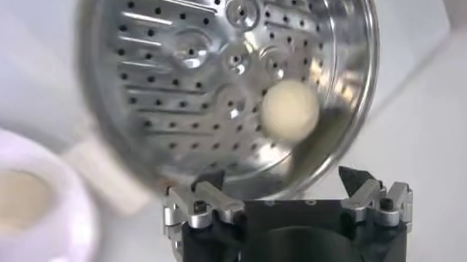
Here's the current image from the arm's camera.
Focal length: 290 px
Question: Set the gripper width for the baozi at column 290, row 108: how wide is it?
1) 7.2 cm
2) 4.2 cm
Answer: 1

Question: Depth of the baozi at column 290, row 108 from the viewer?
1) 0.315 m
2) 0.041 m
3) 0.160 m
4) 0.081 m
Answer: 1

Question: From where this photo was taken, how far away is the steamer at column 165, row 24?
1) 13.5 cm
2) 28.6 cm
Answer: 2

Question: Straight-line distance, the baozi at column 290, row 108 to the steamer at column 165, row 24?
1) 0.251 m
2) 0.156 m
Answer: 2

